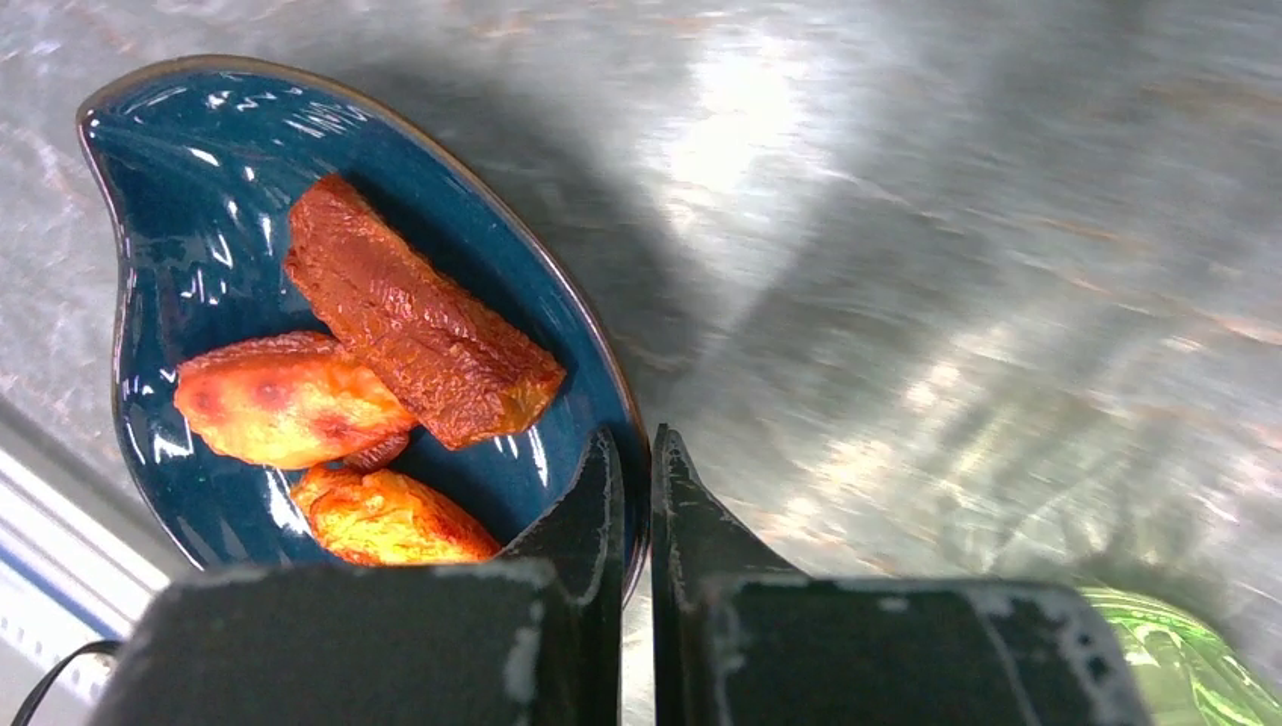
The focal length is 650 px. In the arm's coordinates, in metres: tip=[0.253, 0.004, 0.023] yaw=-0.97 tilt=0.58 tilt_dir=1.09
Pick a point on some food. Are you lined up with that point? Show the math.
Food: pixel (455, 362)
Where the gripper would land: (659, 420)
Offset right in the picture ≈ -0.037 m
Offset up in the picture ≈ 0.023 m
Picture right, in the arm's axes = (cos(yaw), sin(yaw)) = (cos(-0.97), sin(-0.97)) = (0.565, -0.825)
Picture up, in the arm's axes = (-sin(yaw), cos(yaw)) = (0.825, 0.565)
Move = offset right · picture right + offset up · picture up = -0.037 · (0.565, -0.825) + 0.023 · (0.825, 0.565) = (-0.002, 0.044) m
New position = tip + move = (0.253, 0.004) + (-0.002, 0.044) = (0.251, 0.048) m
Distance to move = √((-0.002)² + 0.044²) = 0.044 m
Lined up (within 0.02 m)? 0.044 ≥ 0.02, so no
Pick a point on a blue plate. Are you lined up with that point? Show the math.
Blue plate: pixel (215, 132)
Where the gripper would land: (659, 420)
Offset right in the picture ≈ -0.106 m
Offset up in the picture ≈ 0.068 m
Picture right, in the arm's axes = (cos(yaw), sin(yaw)) = (cos(-0.97), sin(-0.97)) = (0.565, -0.825)
Picture up, in the arm's axes = (-sin(yaw), cos(yaw)) = (0.825, 0.565)
Move = offset right · picture right + offset up · picture up = -0.106 · (0.565, -0.825) + 0.068 · (0.825, 0.565) = (-0.004, 0.126) m
New position = tip + move = (0.253, 0.004) + (-0.004, 0.126) = (0.249, 0.130) m
Distance to move = √((-0.004)² + 0.126²) = 0.126 m
Lined up (within 0.02 m)? 0.126 ≥ 0.02, so no
